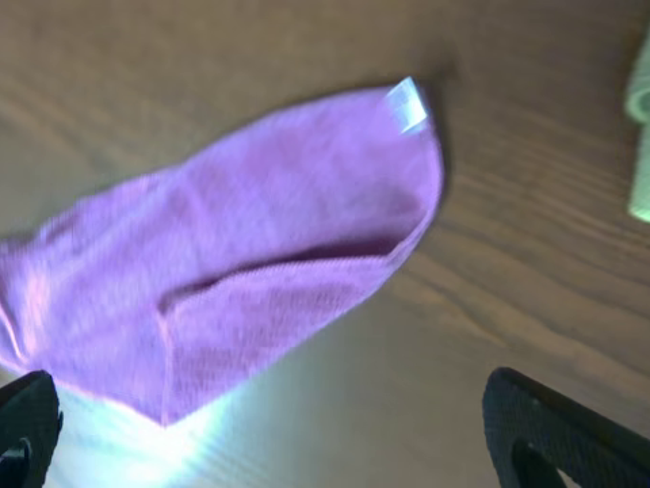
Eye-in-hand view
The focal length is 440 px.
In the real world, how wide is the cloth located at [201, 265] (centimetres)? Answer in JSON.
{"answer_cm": 14.6}
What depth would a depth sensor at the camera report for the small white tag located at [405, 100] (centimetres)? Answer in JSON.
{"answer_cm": 25.3}
